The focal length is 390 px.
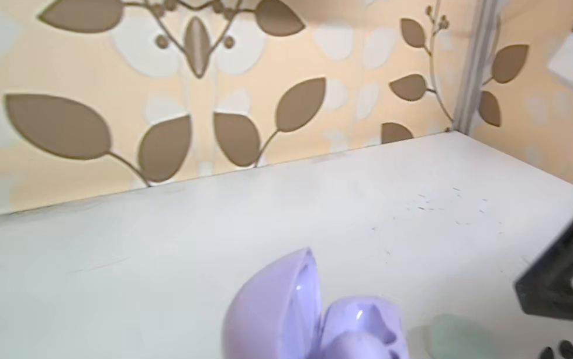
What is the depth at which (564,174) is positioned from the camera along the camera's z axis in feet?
2.260

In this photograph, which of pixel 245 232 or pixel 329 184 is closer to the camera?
pixel 245 232

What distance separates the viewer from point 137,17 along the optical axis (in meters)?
0.534

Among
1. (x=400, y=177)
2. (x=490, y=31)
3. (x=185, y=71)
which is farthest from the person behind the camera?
(x=490, y=31)

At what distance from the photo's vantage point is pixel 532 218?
0.520 meters

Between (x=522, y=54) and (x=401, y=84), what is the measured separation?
0.264 m

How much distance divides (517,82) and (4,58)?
837 mm

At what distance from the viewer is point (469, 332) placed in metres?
0.345

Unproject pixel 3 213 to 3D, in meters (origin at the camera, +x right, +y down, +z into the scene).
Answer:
(-0.336, 0.038, 0.560)

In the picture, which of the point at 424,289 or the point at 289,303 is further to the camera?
the point at 424,289

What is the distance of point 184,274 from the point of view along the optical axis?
43.2cm

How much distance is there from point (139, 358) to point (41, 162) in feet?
1.041

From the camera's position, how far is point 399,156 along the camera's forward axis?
0.710m

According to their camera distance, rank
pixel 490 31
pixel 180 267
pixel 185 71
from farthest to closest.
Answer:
pixel 490 31
pixel 185 71
pixel 180 267

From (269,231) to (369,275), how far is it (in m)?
0.139

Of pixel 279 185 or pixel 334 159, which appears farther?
pixel 334 159

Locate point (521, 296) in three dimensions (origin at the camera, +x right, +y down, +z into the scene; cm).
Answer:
(11.4, 5.3, 17.2)

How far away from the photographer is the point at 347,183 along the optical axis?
2.009ft

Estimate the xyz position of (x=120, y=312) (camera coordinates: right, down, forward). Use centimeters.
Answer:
(-14.2, 11.0, 38.7)

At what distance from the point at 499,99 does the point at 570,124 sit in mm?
168

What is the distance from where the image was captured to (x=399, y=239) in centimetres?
47.8

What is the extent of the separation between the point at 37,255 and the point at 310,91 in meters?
0.424

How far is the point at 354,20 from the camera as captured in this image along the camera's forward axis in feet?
2.177
